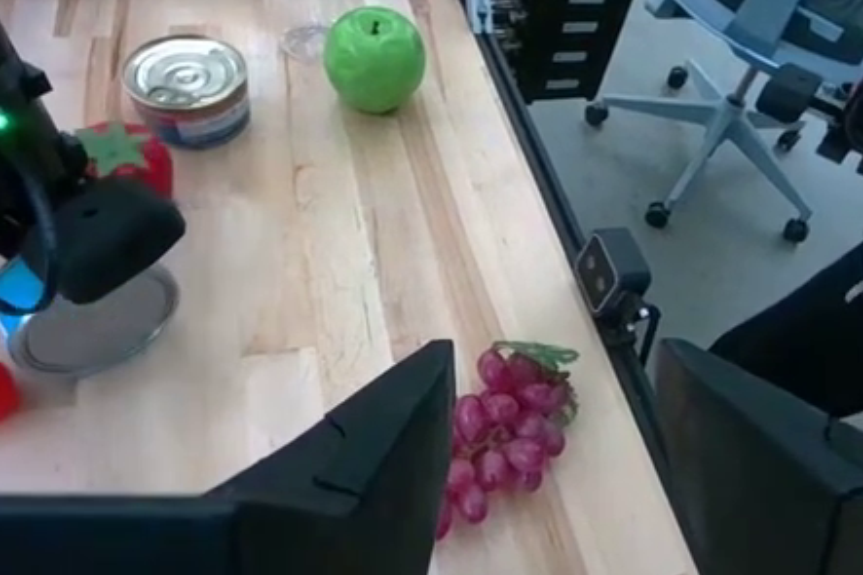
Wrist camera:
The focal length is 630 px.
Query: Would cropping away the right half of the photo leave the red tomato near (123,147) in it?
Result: yes
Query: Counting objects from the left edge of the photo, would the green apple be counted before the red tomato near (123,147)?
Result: no
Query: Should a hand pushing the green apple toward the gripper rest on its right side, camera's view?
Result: no
